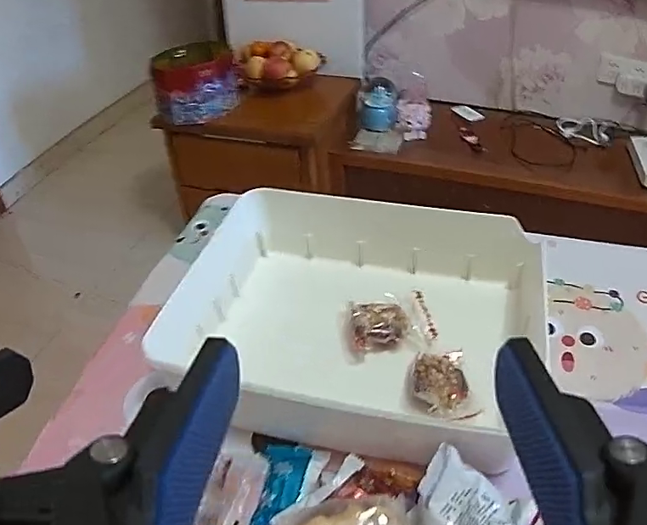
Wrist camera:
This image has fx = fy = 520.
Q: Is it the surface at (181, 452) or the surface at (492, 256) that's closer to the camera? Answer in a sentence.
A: The surface at (181, 452) and the surface at (492, 256) differ in depth, and the closer of them is the surface at (181, 452).
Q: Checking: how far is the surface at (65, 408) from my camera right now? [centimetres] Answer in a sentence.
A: From the viewpoint of this photo, the surface at (65, 408) is 44.1 centimeters away.
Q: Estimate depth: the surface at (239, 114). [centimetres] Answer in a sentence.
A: The estimated depth of the surface at (239, 114) from the camera is 129.7 centimeters.
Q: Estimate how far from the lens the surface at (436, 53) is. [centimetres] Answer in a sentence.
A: The surface at (436, 53) has a depth from the camera of 143.6 centimeters.
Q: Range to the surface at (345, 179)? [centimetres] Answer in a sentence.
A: As far as I can tell, the surface at (345, 179) is 138.8 centimeters from the camera.
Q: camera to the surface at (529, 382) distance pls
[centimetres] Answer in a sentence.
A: In camera coordinates, the surface at (529, 382) has a depth of 9.9 centimeters.
